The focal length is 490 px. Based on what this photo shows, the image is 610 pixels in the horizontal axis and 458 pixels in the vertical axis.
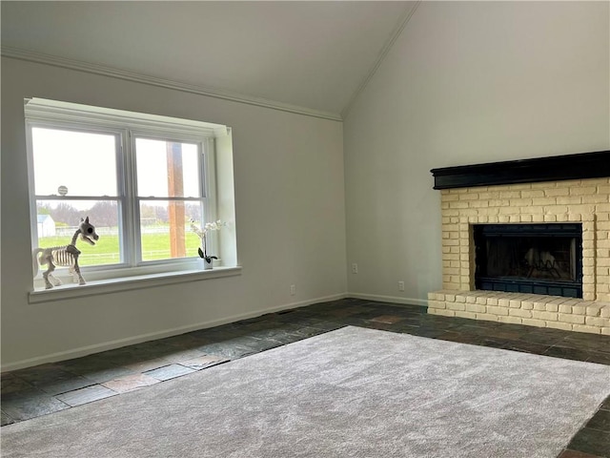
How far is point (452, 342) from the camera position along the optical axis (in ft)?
13.5

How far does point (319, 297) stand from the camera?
20.4 ft

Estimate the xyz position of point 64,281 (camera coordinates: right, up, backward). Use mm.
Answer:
(-2085, -450, -4254)

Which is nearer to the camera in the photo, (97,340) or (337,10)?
(97,340)

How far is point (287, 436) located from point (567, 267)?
3683mm

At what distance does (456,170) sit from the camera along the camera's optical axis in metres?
5.25

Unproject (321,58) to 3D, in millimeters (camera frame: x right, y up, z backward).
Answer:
(187, 1910, -5512)

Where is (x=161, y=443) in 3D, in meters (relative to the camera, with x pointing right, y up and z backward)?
(-0.71, -1.05, -2.42)

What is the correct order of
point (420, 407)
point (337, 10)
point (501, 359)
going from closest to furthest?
point (420, 407) < point (501, 359) < point (337, 10)

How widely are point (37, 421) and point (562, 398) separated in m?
2.95

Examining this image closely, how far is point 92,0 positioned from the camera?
364 cm

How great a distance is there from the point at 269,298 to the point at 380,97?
2787mm

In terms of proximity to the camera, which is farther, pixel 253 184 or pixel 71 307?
pixel 253 184

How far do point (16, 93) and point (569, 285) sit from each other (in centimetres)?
511

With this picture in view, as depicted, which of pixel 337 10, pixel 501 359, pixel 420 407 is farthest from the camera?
pixel 337 10

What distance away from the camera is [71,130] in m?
4.36

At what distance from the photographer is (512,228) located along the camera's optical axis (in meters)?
5.11

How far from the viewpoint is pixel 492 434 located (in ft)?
7.75

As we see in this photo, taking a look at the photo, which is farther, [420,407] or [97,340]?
[97,340]

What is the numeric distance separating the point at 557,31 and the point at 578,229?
190cm

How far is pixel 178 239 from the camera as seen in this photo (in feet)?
17.0

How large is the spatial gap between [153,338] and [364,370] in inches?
83.7

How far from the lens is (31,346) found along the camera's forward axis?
3793 millimetres
